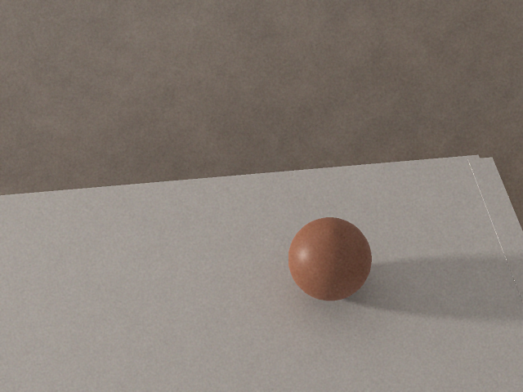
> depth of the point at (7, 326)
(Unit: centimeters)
46.6
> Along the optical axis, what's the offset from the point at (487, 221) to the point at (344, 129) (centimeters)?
61.2
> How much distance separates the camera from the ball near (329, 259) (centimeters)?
44.5
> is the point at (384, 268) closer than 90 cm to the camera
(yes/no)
yes
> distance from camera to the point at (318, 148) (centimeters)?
113.0
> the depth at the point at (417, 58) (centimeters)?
108.3
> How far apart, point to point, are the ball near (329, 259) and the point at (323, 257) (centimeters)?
0.3
